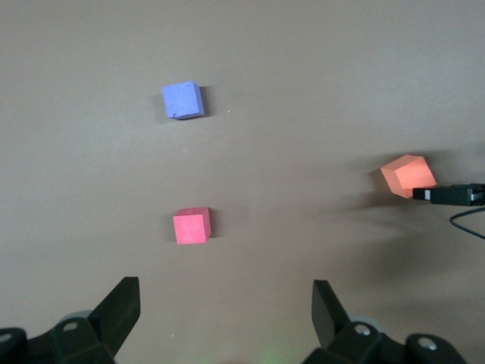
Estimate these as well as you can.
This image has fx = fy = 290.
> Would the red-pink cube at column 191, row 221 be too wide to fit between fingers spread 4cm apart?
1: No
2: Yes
2
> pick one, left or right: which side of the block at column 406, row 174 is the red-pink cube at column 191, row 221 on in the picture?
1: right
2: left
2
